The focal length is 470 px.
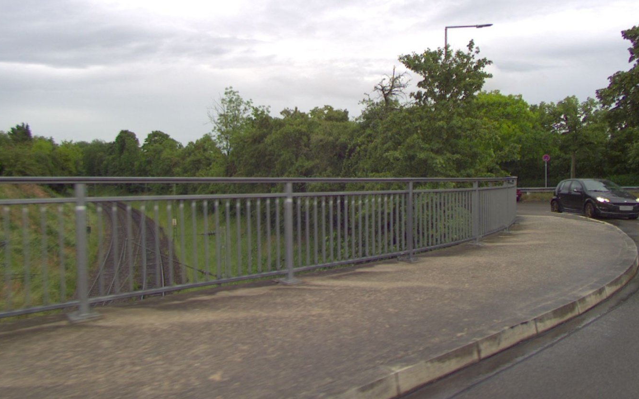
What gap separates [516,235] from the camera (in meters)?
10.1

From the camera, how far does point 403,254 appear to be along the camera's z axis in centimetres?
1709

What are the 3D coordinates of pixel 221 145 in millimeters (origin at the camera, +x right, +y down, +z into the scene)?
(-11125, -5870, 53092)

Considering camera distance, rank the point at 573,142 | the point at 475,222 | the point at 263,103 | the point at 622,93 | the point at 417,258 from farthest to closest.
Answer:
1. the point at 263,103
2. the point at 573,142
3. the point at 622,93
4. the point at 417,258
5. the point at 475,222

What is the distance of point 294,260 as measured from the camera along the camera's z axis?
28.8 meters

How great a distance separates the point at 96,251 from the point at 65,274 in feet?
56.2

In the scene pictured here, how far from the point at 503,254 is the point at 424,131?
8374mm

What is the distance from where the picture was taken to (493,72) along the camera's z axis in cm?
1672

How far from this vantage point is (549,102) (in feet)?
104

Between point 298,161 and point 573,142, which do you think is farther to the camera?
point 573,142

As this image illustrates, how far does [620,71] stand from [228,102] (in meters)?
37.4

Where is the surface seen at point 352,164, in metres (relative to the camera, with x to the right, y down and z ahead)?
(1.57, -1.65, 22.86)

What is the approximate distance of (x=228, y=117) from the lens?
52.3 metres

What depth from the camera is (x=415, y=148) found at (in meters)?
15.1

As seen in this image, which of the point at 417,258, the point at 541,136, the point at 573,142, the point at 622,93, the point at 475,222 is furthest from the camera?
the point at 541,136

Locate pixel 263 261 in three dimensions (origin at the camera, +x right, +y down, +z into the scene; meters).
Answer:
(-3.82, 4.02, 32.38)

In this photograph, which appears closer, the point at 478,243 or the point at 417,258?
the point at 478,243

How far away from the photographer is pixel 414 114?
15.9 m

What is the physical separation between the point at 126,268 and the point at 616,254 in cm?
4376

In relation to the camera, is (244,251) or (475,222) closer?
(475,222)

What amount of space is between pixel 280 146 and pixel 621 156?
23.5 meters

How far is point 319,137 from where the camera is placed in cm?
2221

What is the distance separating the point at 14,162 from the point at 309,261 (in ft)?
175
